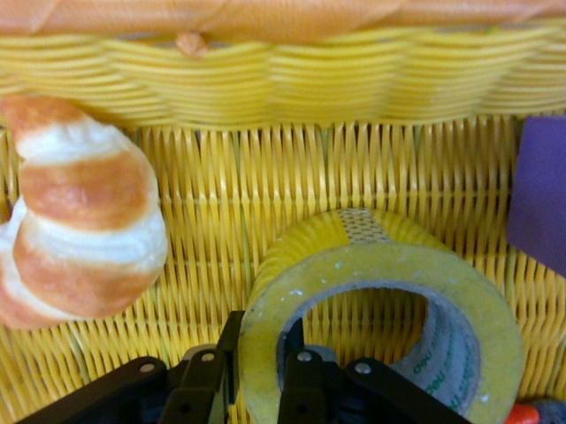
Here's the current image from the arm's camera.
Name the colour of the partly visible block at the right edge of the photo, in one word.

Purple

Hey, which is nearer the camera, the surface at (234, 148) or the surface at (129, 274)?

the surface at (129, 274)

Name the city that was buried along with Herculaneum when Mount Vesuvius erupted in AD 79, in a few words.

Pompeii

What's the straight distance from the tape @ (380, 319) over to the surface at (203, 230)? I need it in cm.

10.5 centimetres

So which is further, the surface at (203, 230) or the spot @ (79, 222)?

the surface at (203, 230)

Let me know the depth of the tape @ (380, 319). I need it in cm.

18.5 centimetres

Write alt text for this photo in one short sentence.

A black gripper reaches toward a roll of tape in a yellow woven basket, beside a brown-and-white bread-like item.

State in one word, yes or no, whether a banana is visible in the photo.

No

